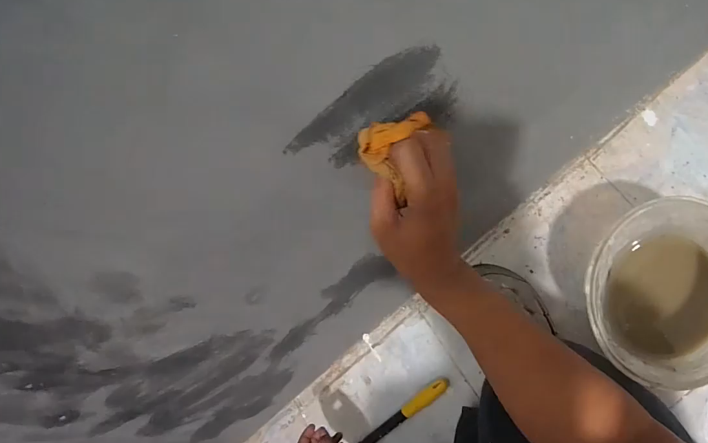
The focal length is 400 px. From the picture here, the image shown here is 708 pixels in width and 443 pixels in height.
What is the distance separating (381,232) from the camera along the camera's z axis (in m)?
0.355

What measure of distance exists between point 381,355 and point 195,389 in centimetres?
35.2

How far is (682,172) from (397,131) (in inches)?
18.30

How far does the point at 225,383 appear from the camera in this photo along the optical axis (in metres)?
0.635

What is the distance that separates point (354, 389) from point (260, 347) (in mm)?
254

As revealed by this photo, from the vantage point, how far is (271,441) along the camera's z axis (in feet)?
2.901

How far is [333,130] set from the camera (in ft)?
1.107

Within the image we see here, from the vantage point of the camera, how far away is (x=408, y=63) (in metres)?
0.311

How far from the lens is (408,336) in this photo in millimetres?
689

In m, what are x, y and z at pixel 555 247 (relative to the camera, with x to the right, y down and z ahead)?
(0.313, 0.037, 0.562)

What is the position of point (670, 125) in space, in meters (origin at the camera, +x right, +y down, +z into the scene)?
(0.485, -0.172, 0.468)

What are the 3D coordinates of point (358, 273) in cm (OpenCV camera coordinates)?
(0.6, 7.1, 54.8)

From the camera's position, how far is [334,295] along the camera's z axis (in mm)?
566

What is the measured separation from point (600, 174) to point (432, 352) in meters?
0.418

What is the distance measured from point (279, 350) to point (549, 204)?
50.2cm

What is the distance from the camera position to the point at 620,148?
51.9 centimetres

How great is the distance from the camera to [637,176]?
1.622ft
